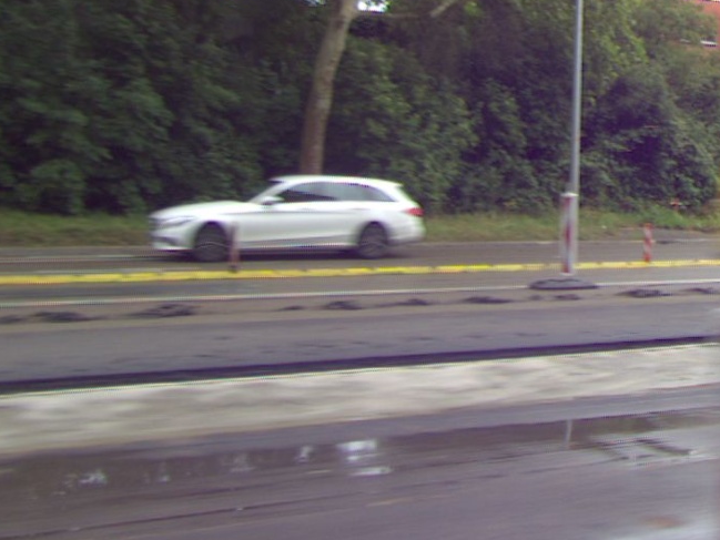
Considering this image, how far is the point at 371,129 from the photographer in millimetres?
26280

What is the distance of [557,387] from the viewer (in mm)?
8008

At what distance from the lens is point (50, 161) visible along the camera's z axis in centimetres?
2294

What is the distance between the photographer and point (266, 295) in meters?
12.6

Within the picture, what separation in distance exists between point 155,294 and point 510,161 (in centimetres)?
1737

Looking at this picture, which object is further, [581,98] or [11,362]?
[581,98]

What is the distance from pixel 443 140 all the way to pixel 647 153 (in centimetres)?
734

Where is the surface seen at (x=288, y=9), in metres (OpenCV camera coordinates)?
(-1.74, -6.45, 28.95)

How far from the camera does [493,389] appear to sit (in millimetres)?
8035

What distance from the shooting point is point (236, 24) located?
31992 mm

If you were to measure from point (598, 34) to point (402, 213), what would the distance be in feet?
31.4

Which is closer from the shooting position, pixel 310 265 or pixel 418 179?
pixel 310 265

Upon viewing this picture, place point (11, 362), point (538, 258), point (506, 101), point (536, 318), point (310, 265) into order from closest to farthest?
1. point (11, 362)
2. point (536, 318)
3. point (310, 265)
4. point (538, 258)
5. point (506, 101)

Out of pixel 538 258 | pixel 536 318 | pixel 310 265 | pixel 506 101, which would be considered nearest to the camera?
pixel 536 318

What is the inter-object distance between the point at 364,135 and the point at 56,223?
6.99m

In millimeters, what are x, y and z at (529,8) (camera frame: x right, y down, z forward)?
(4607, -6926, 29603)

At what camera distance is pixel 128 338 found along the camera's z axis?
9587 mm

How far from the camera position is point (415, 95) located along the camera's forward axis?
86.5ft

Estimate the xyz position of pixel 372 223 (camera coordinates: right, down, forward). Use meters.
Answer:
(0.27, -0.83, 20.46)

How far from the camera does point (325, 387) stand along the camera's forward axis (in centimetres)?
804

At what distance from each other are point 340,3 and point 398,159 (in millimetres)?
3587

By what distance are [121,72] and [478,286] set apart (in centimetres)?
1351
